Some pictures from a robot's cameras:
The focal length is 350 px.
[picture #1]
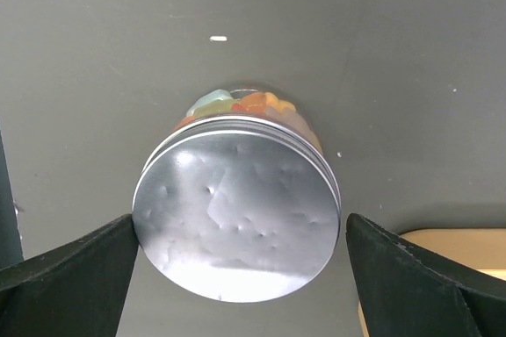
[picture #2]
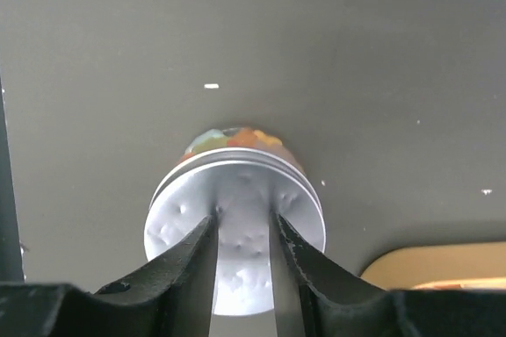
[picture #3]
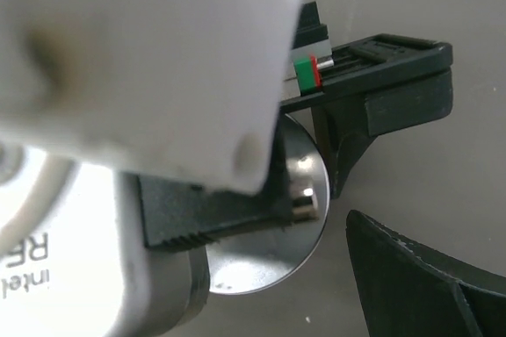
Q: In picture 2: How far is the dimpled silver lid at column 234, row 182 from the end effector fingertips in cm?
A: 1.9 cm
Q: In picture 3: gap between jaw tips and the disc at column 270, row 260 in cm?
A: 2.1 cm
